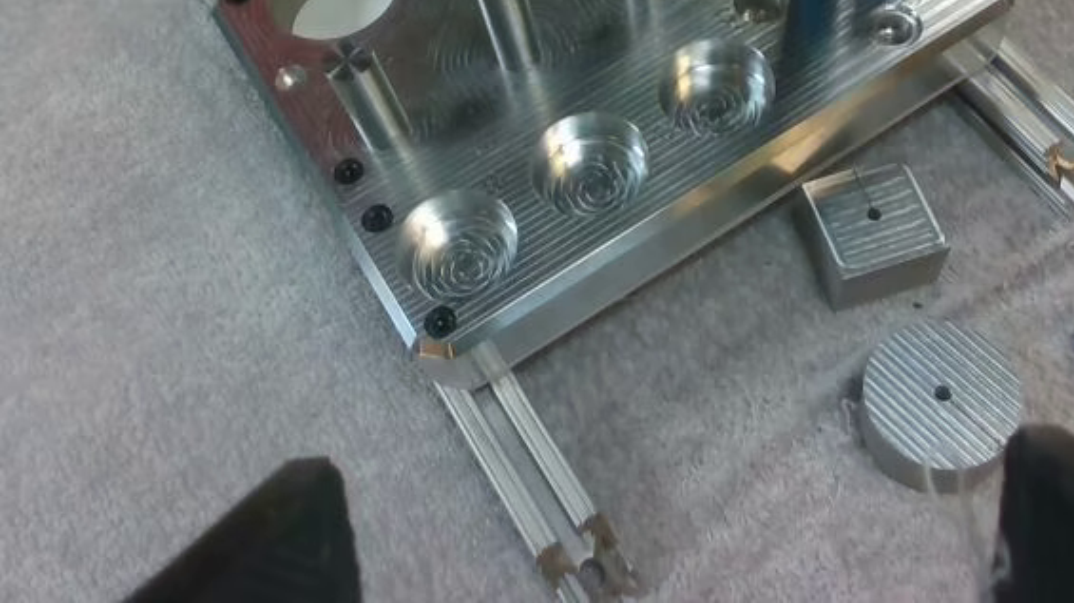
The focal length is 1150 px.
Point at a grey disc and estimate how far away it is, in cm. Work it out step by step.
Position in the image: (939, 389)
Edges: (933, 487), (948, 322)
Size in pixels = sqrt((948 - 933)**2 + (487 - 322)**2) = 166 px
Actual size ~ 5.3 cm
Depth = focal length * actual size / size in pixels = 1150 * 5.3 / 166 = 36.7 cm
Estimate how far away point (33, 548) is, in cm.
40.2
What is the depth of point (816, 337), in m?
0.413
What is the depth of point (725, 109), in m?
0.398
